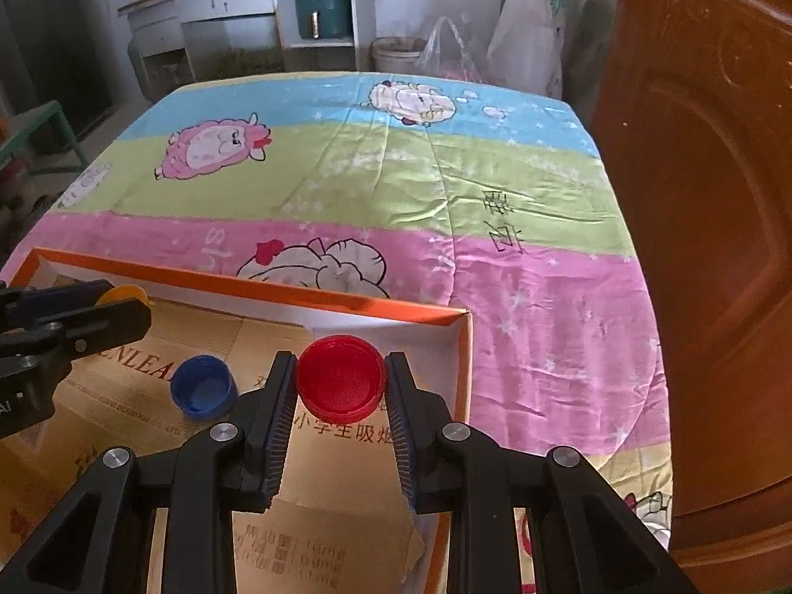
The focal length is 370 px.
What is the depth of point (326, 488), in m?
0.130
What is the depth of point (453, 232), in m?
0.222
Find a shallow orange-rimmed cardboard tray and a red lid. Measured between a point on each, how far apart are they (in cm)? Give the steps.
Shallow orange-rimmed cardboard tray: pixel (338, 555), depth ≈ 11.1 cm
Red lid: pixel (342, 374), depth ≈ 11.8 cm
Gap across the image ≈ 7.8 cm
Depth gap = 11.8 - 11.1 = 0.7 cm
Distance = √(gap across the image² + depth gap²) = √(7.8² + 0.7²) = 7.8 cm
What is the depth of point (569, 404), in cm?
14.5
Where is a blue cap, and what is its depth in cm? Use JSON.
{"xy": [204, 389], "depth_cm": 15.3}
